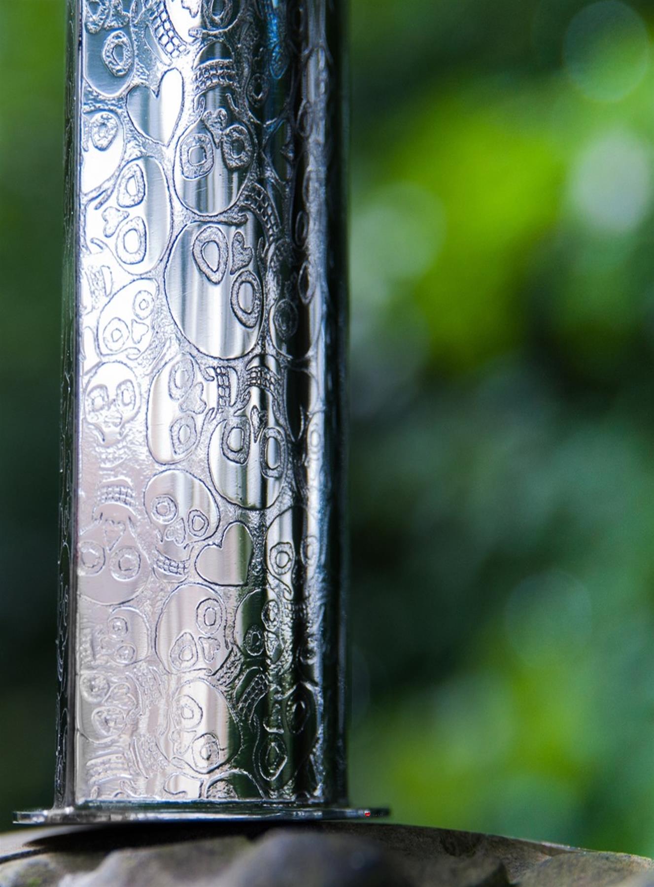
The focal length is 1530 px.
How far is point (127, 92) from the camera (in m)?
0.179
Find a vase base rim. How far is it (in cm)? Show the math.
Location: (191, 811)
Endpoints: (16, 814), (389, 811)
Size in pixels = √((389 - 16)² + (814 - 811)²) = 373 px
Real size ≈ 4.1 cm
Depth = focal length × real size / size in pixels = 1530 × 4.1 / 373 = 16.8 cm
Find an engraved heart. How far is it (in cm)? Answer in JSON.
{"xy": [157, 107], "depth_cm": 17.9}
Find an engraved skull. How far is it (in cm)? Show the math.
Location: (212, 140)
Endpoints: (209, 215), (218, 41)
Size in pixels = √((218 - 209)² + (215 - 41)²) = 174 px
Real size ≈ 2.0 cm
Depth = focal length × real size / size in pixels = 1530 × 2.0 / 174 = 17.6 cm
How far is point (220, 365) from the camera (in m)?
0.176
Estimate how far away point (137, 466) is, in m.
0.174
